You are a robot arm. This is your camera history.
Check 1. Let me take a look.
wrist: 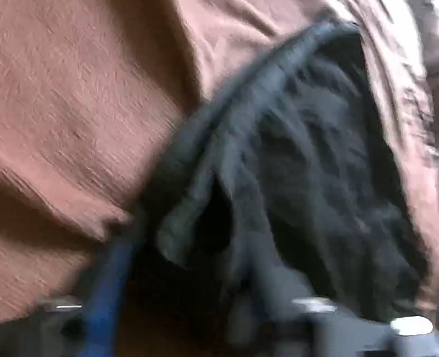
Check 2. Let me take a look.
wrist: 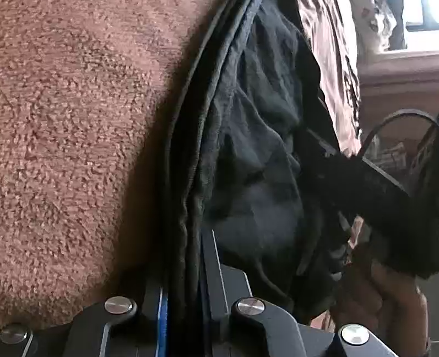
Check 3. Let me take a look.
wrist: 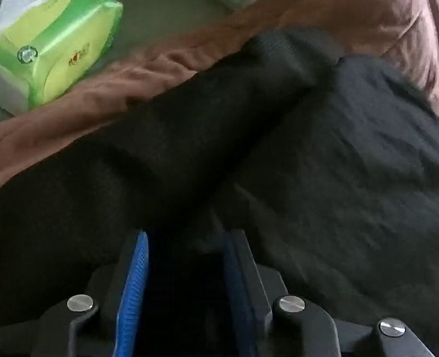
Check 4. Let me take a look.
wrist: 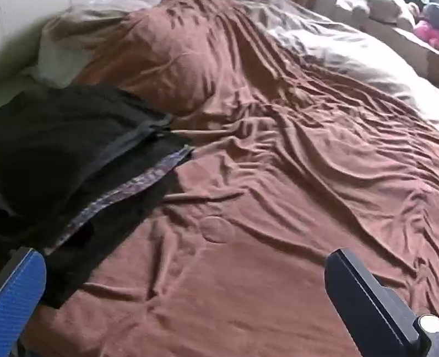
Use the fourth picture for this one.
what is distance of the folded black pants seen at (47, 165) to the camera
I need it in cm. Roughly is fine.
roughly 31cm
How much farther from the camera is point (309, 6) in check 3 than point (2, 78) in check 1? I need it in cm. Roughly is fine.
25cm
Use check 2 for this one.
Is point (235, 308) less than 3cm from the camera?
no
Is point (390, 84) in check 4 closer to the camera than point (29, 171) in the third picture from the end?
no
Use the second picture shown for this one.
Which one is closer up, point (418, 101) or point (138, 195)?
point (138, 195)
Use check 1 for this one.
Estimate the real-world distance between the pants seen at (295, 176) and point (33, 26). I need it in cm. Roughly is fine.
roughly 13cm
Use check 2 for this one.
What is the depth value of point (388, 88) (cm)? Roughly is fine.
roughly 172cm
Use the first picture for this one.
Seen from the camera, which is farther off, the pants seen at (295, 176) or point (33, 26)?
the pants seen at (295, 176)
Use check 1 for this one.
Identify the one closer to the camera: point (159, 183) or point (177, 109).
point (159, 183)
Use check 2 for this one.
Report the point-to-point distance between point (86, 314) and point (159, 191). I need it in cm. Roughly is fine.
roughly 6cm
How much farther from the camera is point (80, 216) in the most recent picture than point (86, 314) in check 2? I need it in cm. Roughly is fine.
23cm
